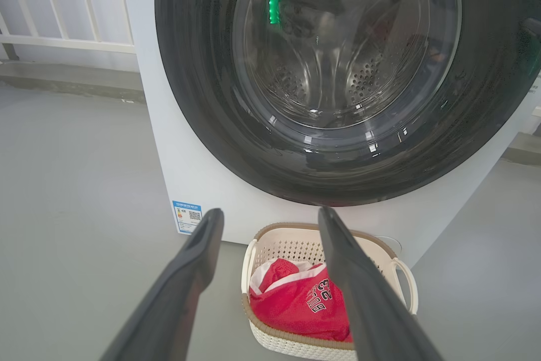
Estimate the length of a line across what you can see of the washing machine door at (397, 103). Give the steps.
Real span ≈ 47.0 cm
Edge pixels: (177, 103), (519, 103)
Span in the image = 519 - 177 = 342 px
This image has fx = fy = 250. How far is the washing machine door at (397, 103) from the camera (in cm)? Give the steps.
Distance = focal length × real span / span in the image = 250 × 47.0 / 342 = 34.4 cm
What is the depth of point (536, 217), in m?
0.842
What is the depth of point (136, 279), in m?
0.554
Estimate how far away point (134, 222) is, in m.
0.680
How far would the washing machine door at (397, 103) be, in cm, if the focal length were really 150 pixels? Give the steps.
Distance = focal length × real span / span in the image = 150 × 47.0 / 342 = 20.6 cm
